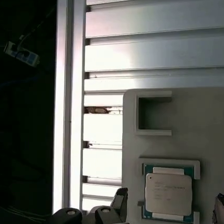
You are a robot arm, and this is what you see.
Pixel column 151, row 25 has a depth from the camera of 0.23 m.
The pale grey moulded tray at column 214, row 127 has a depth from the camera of 0.20 m.
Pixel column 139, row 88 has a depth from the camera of 0.23 m.
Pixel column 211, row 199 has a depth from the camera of 0.20 m.
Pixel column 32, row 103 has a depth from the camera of 1.10 m.
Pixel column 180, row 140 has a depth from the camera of 0.21 m.
